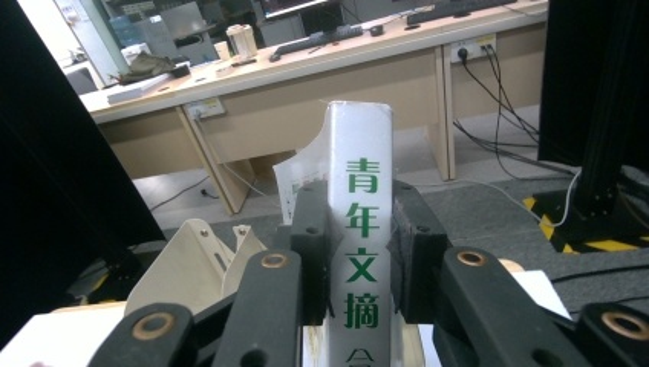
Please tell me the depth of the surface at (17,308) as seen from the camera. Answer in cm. Roughly 126.0 centimetres.
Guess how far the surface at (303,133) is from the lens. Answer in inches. Roughly 62.4 inches.
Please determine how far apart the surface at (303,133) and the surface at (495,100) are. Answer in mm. Roughly 862 millimetres.
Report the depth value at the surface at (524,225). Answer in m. Roughly 1.321 metres.
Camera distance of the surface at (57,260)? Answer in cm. Roughly 141.8 centimetres.
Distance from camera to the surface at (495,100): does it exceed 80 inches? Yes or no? No.
